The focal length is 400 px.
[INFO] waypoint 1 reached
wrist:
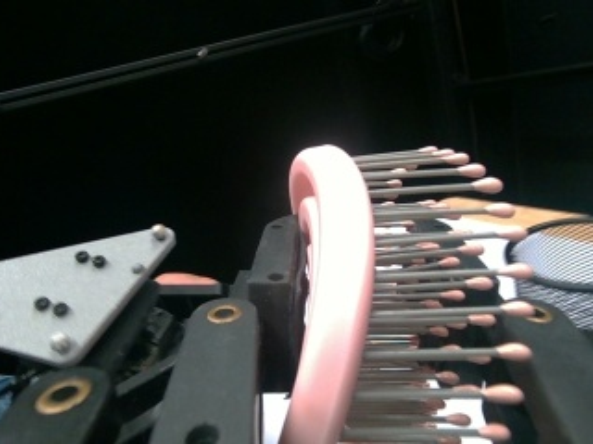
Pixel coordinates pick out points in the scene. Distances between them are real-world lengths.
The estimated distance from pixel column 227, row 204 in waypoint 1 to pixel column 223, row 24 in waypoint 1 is 0.50 m.
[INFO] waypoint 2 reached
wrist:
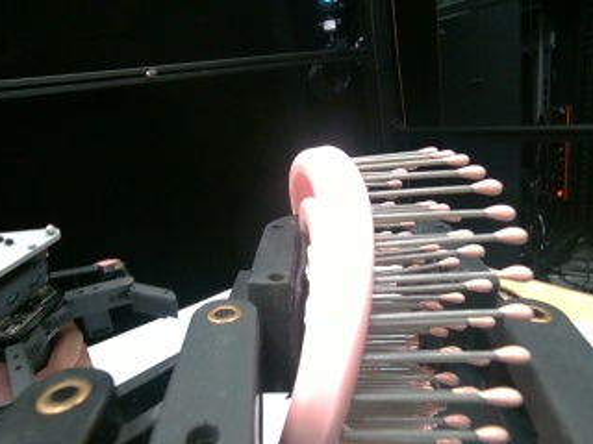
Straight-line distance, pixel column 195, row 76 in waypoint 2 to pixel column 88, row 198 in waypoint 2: 0.44 m.
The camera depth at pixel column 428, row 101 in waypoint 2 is 1.54 m.
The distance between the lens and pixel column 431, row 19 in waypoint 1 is 1.29 m.
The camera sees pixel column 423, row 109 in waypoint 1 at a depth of 1.46 m.
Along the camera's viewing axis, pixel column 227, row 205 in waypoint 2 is 1.31 m out.
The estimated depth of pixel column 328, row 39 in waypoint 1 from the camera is 1.27 m.
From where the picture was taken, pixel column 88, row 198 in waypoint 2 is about 1.10 m away.
